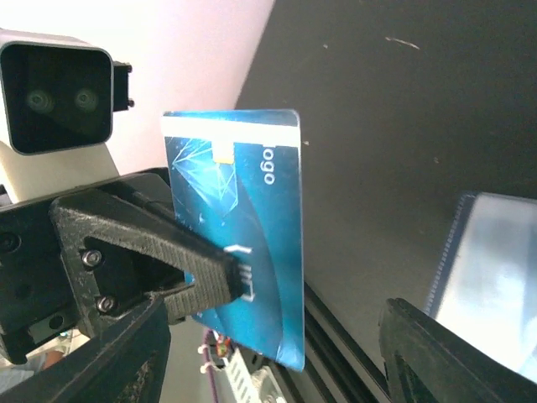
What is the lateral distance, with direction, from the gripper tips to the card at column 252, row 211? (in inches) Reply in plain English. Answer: I'd say 0.3 inches to the left.
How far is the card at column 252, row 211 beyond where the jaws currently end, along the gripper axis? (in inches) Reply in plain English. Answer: About 0.7 inches, forward only.
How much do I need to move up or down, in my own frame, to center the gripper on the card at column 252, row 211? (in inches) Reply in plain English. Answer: Around 1.0 inches up, I think.
